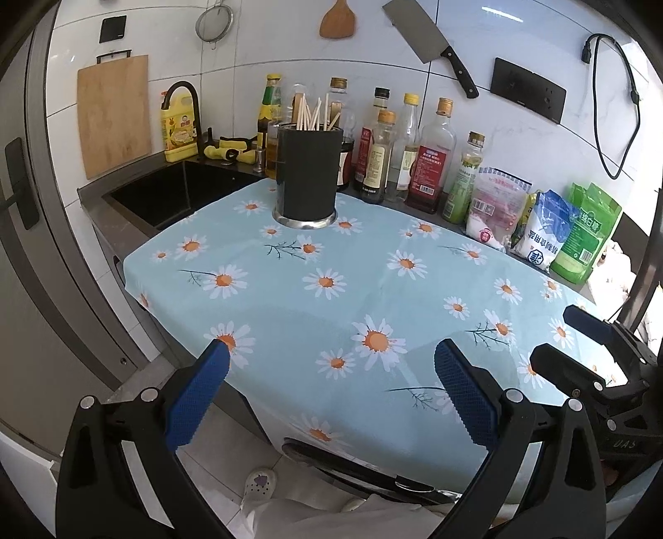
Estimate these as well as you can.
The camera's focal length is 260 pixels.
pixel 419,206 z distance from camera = 537 mm
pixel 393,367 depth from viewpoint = 243 mm
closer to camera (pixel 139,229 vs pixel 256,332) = pixel 256,332
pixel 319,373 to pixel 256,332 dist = 81 mm
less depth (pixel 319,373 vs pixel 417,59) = pixel 319,373
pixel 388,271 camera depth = 360 mm
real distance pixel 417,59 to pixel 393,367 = 593 mm
